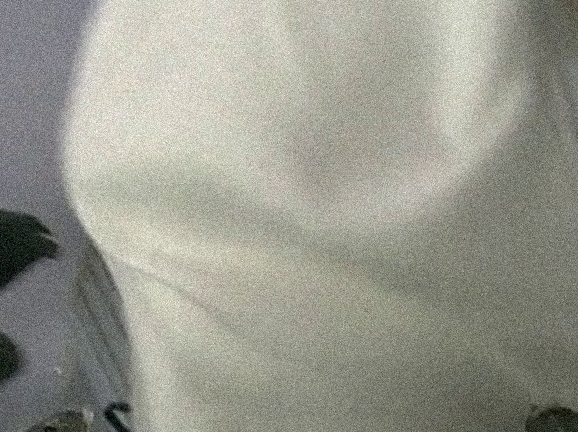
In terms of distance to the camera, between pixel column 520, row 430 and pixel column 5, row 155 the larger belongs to pixel column 5, row 155.
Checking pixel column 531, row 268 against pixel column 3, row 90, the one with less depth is pixel column 531, row 268.
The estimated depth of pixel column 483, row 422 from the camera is 13.7 cm.
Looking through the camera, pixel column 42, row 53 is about 66.9 cm away.
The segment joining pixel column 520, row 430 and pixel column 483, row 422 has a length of 0.7 cm.
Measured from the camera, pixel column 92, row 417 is 75.7 cm away.
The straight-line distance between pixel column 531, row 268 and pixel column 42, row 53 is 59.2 cm.
